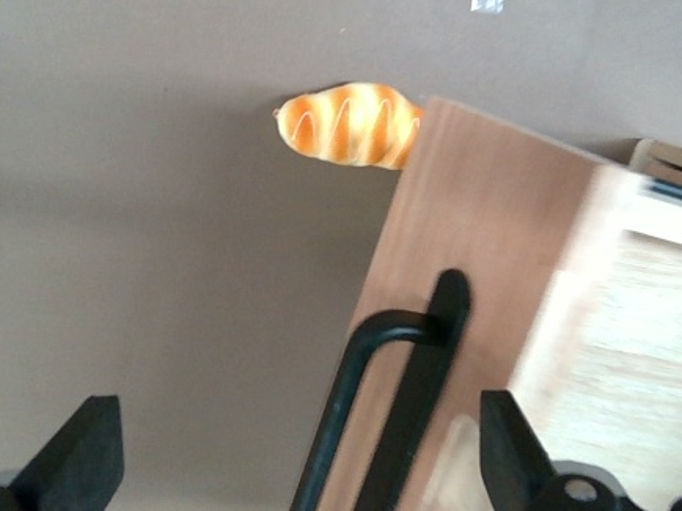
[request] For alignment with the handle near <404, 434>, what lateral step should the arm take? No need to be exact.
[reply] Roughly 4 cm to the right.
[request] how far to the roll near <346, 126> from gripper tips in each direction
No need to be exact.
[reply] 2 cm to the right, 4 cm up and 28 cm forward, gripper frame.
[request] Is the handle near <404, 434> still farther away than 2.8 cm along the line the tool tip is pointing?
[reply] yes
